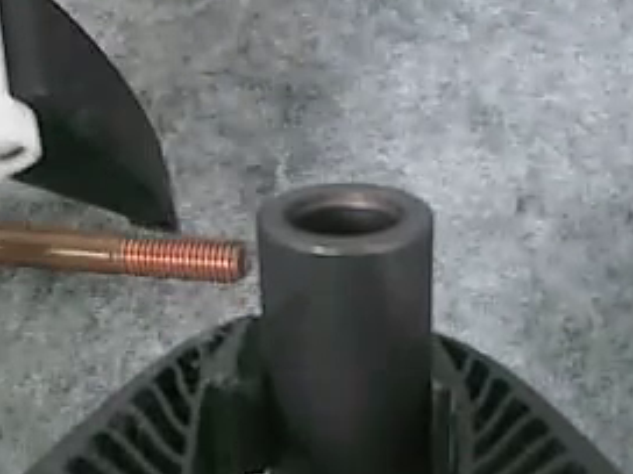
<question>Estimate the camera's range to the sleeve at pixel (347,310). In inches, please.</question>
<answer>~4.6 inches</answer>
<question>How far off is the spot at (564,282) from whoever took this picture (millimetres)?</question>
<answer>~237 millimetres</answer>
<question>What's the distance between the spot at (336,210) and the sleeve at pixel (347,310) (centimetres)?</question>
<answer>~1.5 centimetres</answer>
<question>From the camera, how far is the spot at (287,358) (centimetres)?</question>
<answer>~12.1 centimetres</answer>
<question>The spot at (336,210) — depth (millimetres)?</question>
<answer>~127 millimetres</answer>
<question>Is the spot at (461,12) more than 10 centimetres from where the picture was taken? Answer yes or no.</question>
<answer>yes</answer>
